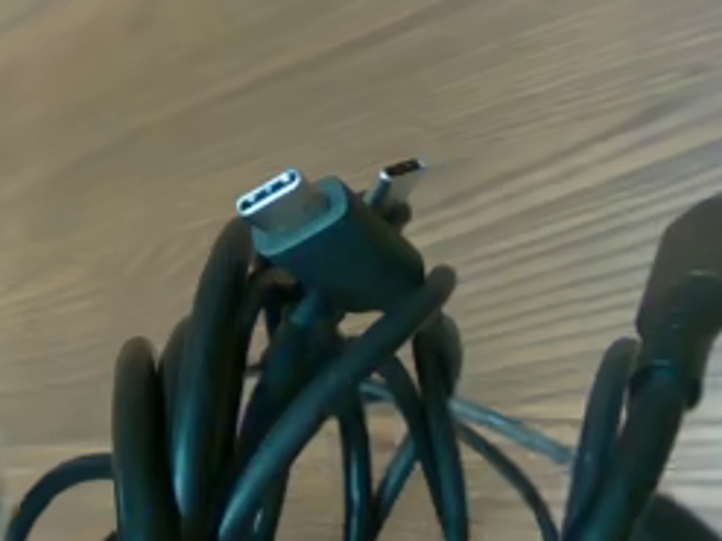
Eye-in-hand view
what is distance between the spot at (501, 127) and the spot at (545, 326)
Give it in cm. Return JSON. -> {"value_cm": 9.9}
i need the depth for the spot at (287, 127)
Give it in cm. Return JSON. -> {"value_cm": 53.3}
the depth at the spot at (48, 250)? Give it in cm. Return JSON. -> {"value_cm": 64.1}
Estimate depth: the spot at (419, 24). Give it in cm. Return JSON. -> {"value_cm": 49.9}
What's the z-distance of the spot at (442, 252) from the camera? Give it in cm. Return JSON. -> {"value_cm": 44.4}
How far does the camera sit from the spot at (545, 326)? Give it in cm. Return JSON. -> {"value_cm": 40.1}
